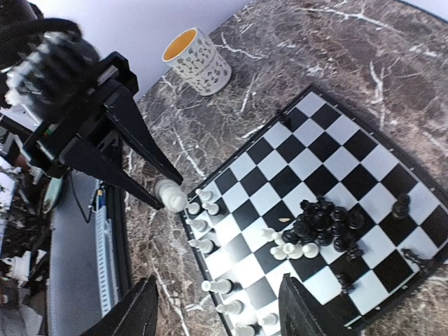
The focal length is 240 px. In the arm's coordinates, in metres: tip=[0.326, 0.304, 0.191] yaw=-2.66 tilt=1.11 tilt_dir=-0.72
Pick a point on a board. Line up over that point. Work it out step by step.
Board: pixel (330, 155)
Where the gripper would land: (319, 287)
Offset right in the picture ≈ 0.042 m
Offset up in the picture ≈ 0.141 m
Picture right, in the arm's axes = (cos(yaw), sin(yaw)) = (cos(-2.66), sin(-2.66)) = (-0.886, -0.463)
Picture up, in the arm's axes = (-sin(yaw), cos(yaw)) = (0.463, -0.886)
Move = offset right * picture right + offset up * picture up = 0.042 * (-0.886, -0.463) + 0.141 * (0.463, -0.886) = (0.028, -0.144) m
Target = tip + move = (0.326, 0.304) + (0.028, -0.144) = (0.354, 0.160) m
Distance to move = sqrt(0.028^2 + (-0.144)^2) = 0.147 m
Lined up already (within 0.02 m)? 0.147 >= 0.02, so no
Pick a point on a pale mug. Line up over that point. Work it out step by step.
Pale mug: pixel (192, 55)
Where the gripper would land: (319, 287)
Offset right in the picture ≈ -0.110 m
Offset up in the picture ≈ 0.367 m
Picture right, in the arm's axes = (cos(yaw), sin(yaw)) = (cos(-2.66), sin(-2.66)) = (-0.886, -0.463)
Picture up, in the arm's axes = (-sin(yaw), cos(yaw)) = (0.463, -0.886)
Move = offset right * picture right + offset up * picture up = -0.110 * (-0.886, -0.463) + 0.367 * (0.463, -0.886) = (0.267, -0.274) m
Target = tip + move = (0.326, 0.304) + (0.267, -0.274) = (0.593, 0.030) m
Distance to move = sqrt(0.267^2 + (-0.274)^2) = 0.383 m
Lined up already (within 0.02 m)? 0.383 >= 0.02, so no
